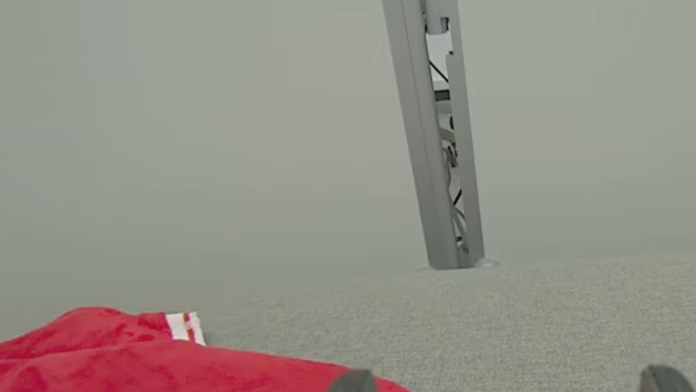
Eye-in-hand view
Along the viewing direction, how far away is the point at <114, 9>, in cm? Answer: 71
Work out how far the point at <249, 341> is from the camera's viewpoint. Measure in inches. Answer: 15
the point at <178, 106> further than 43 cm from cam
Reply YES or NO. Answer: YES
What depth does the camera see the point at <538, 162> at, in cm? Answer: 68
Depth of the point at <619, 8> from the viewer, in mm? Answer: 607
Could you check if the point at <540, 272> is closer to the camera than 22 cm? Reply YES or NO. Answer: NO
